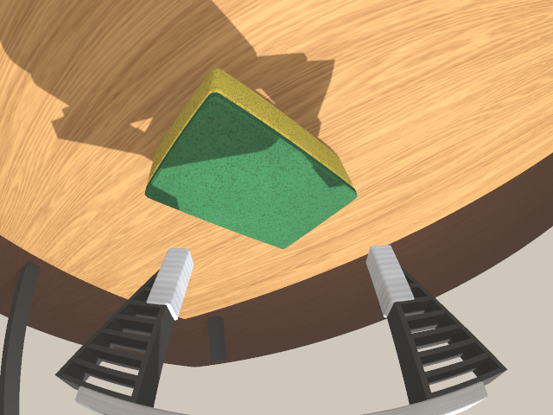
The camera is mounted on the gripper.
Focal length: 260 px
(1) How far are the tips of the gripper jaws from the sponge located at 247,166 in centimeters?
Solution: ~4.1 cm.
(2) How far ahead along the tool axis is the spot at 372,135 from the TCP in centimeters?
Solution: ~7.4 cm.
(3) aim check on the spot at 372,135, tolerance 2.7 cm
Solution: No.
(4) What is the remaining forward travel for the fingers to reach the spot at 12,167 in centimeters?
Solution: ~3.1 cm.
(5) find the forward offset of the spot at 512,53 from the fingertips along the gripper's pointing direction
Answer in centimeters.
Solution: ~6.8 cm.
(6) Which way is the spot at 12,167 from the gripper, left or right?
Solution: Left.
(7) Quick one: lateral offset from the jaws to the spot at 512,53 in centimeters?
Solution: Right by 16.2 cm.
